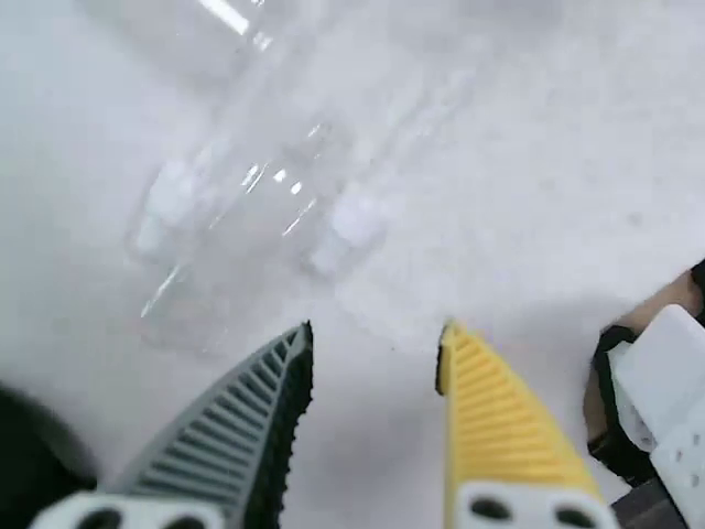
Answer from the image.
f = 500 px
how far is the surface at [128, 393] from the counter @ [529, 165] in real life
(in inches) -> Roughly 9.2 in.
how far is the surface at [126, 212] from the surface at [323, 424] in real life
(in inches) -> Roughly 5.8 in.
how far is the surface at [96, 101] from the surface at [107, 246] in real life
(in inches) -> Roughly 2.6 in.
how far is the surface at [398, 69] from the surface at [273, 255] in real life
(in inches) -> Roughly 3.9 in.
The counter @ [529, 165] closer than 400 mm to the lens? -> Yes.
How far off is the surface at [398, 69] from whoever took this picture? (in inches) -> Roughly 8.1 in.
